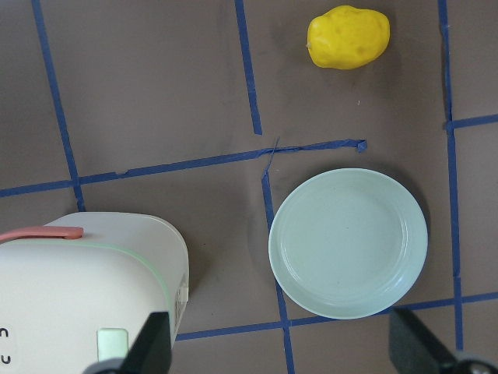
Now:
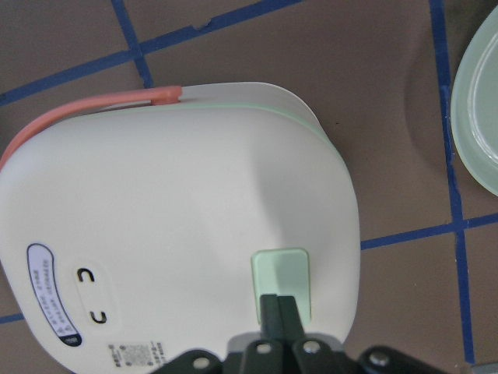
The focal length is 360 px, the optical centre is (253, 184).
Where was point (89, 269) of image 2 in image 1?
[6, 329]
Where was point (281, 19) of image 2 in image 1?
[172, 177]
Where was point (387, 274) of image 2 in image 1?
[237, 356]
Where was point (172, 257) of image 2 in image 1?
[54, 327]
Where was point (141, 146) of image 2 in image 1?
[48, 266]
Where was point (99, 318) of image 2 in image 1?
[6, 360]
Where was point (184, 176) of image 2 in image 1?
[67, 284]
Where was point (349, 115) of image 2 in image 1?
[212, 240]
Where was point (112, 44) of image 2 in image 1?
[60, 175]
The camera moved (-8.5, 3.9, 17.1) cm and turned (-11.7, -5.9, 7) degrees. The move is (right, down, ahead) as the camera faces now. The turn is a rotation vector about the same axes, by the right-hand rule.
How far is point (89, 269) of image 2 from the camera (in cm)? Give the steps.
Same point in image 1: (6, 329)
Lens distortion: small
Without the rotation = (6, 329) rotated by (11.7, 5.9, -7) degrees = (83, 266)
Shift in x = 83 - 89 = -6 px, too small to triangulate
Estimated depth ≈ 17.2 cm
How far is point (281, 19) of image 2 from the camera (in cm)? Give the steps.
Same point in image 1: (172, 177)
Lens distortion: small
Without the rotation = (172, 177) rotated by (11.7, 5.9, -7) degrees = (204, 111)
Shift in y = 111 - 19 = 92 px
Pixels from centre = 111 - 184 = -73 px
Depth = (focal length * move down - pixels from centre * move ahead) / shift = (360 * 3.9 - (-73) * 17.1) / 92 = (1404 - (-1248.3)) / 92 = 2652.3 / 92 = 28.8 cm
